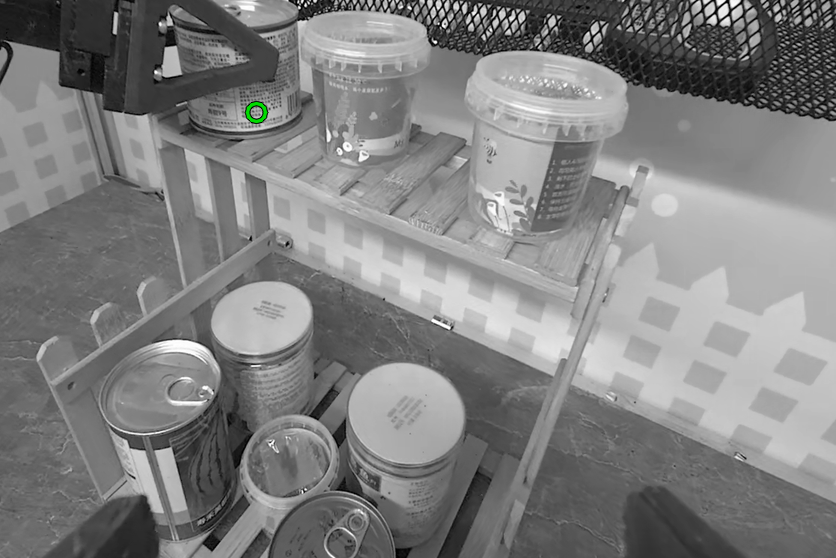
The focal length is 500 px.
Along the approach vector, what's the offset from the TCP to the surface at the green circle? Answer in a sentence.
Measured along the approach axis, the fingertips are short of the surface at the green circle by 24.6 centimetres.

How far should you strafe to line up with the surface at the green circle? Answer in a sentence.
The side-to-side move that centers the gripper on the surface at the green circle is 8.3 centimetres to the left.

